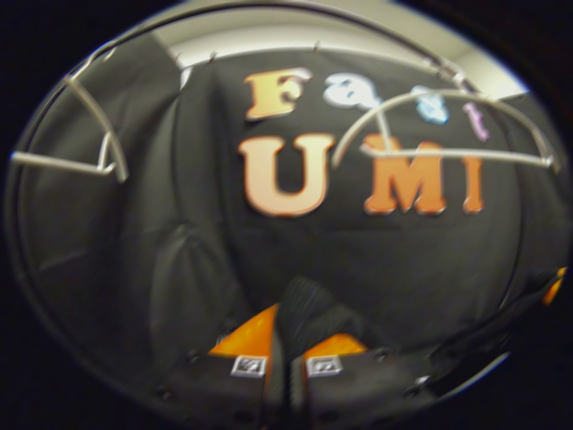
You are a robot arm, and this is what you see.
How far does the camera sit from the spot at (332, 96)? Somewhere near 60.4 centimetres.
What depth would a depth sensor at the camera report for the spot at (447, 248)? 53.2 centimetres.
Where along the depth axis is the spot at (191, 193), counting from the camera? Maybe 69.0 centimetres.
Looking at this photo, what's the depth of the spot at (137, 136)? Estimated at 46.6 centimetres.
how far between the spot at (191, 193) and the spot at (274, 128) Approximately 42.9 centimetres.
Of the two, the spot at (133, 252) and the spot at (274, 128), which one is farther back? The spot at (274, 128) lies farther out.
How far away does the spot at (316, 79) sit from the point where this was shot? I'd say 61.5 centimetres.
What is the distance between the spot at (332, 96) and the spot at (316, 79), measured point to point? It's about 13.6 centimetres.
